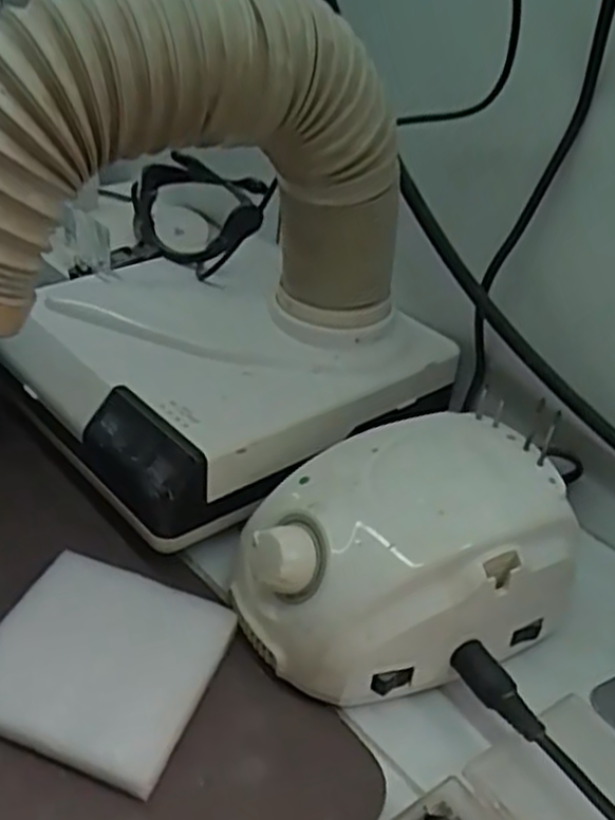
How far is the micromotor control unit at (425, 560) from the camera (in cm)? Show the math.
Endpoints: (234, 564), (575, 564)
Actual size: about 15.4 cm
Size in pixels = 575 - 234 = 341 px
Focal length: about 790 px
Distance = focal length * actual size / size in pixels = 790 * 15.4 / 341 = 35.7 cm
